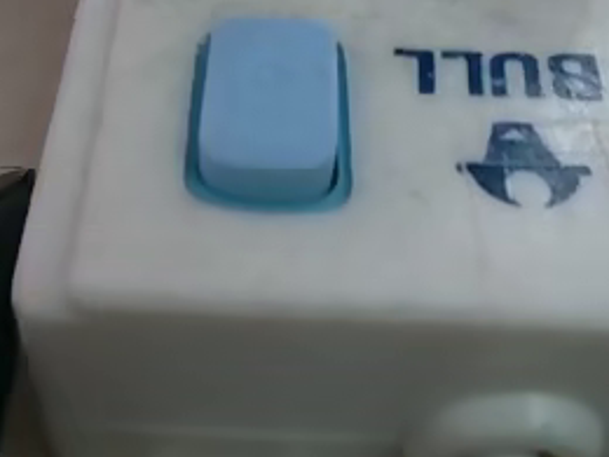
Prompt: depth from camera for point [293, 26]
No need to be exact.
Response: 3 inches

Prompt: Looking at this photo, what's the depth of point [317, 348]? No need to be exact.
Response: 3 inches

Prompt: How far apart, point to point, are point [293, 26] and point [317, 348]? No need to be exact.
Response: 1 inch

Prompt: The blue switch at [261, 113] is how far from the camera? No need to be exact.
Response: 3 inches

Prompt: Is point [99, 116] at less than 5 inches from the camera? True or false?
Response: True

